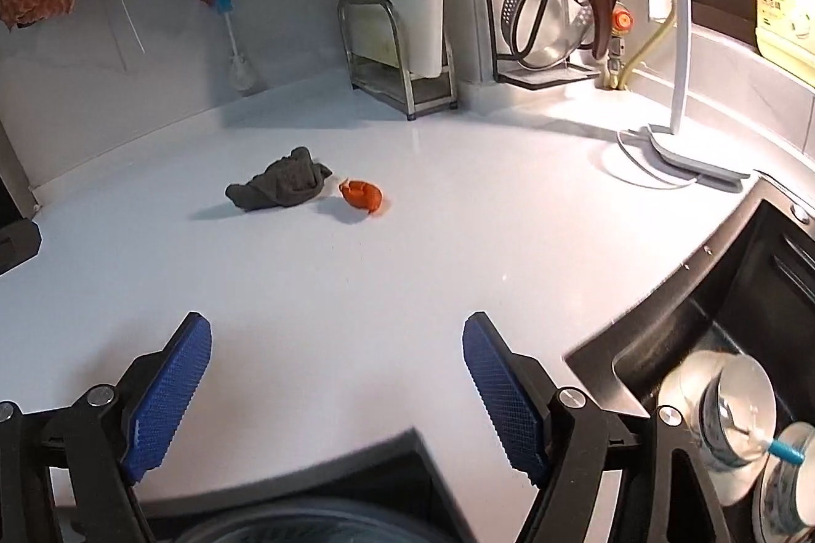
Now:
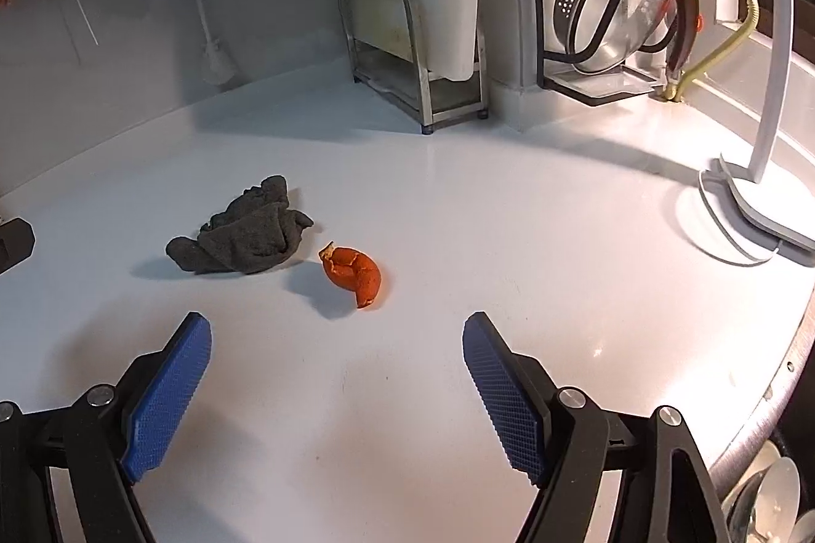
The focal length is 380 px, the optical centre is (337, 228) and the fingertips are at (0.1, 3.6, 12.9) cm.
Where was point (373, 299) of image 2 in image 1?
[379, 210]
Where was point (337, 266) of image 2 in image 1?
[352, 190]
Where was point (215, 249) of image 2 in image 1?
[265, 187]
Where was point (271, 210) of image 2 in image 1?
[304, 161]
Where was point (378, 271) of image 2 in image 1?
[380, 192]
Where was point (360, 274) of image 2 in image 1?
[368, 192]
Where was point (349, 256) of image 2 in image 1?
[360, 184]
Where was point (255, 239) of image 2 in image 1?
[294, 179]
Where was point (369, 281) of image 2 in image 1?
[374, 195]
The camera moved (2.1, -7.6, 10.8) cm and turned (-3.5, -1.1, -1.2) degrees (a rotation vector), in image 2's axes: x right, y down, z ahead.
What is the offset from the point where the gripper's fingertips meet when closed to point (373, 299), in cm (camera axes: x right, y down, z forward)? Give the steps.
Match in image 1: (379, 210)
Lens distortion: small
Corrected for the turn = (379, 210) rotated by (3.5, 1.1, 1.2) degrees = (387, 188)
Shift in y = 188 − 299 = -111 px
Pixels from centre = 188 − 228 = -40 px
Depth = (focal length × move down − pixels from centre × move ahead) ÷ shift = (380 × (-7.6) − (-40) × 10.8) ÷ (-111) = (-2888 − (-432)) ÷ (-111) = -2456 ÷ (-111) = 22.1 cm
Right of the camera = (x − centre x) × depth ÷ focal length = (373 − 337) × 22.1 ÷ 380 = 2.1 cm
Down from the camera = (y − centre y) × depth ÷ focal length = (299 − 228) × 22.1 ÷ 380 = 4.1 cm
Offset = (right, down, depth) − fingertips = (2.1, 4.1, 22.1) − (0.1, 3.6, 12.9) = (2.0, 0.5, 9.2) cm
Between the fingers? no
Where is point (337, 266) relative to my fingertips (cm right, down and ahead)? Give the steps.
Match in image 1: (352, 190)
Lens distortion: small
Corrected for the turn = (352, 190) rotated by (3.5, 1.1, 1.2) degrees = (361, 167)
Shift in y = 167 − 266 = -99 px
Pixels from centre = 167 − 228 = -61 px
Depth = (focal length × move down − pixels from centre × move ahead) ÷ shift = (380 × (-7.6) − (-61) × 10.8) ÷ (-99) = (-2888 − (-658.8)) ÷ (-99) = -2229.2 ÷ (-99) = 22.5 cm
Right of the camera = (x − centre x) × depth ÷ focal length = (337 − 337) × 22.5 ÷ 380 = 0.0 cm
Down from the camera = (y − centre y) × depth ÷ focal length = (266 − 228) × 22.5 ÷ 380 = 2.2 cm
Offset = (right, down, depth) − fingertips = (0.0, 2.2, 22.5) − (0.1, 3.6, 12.9) = (-0.1, -1.4, 9.6) cm
Between the fingers? no
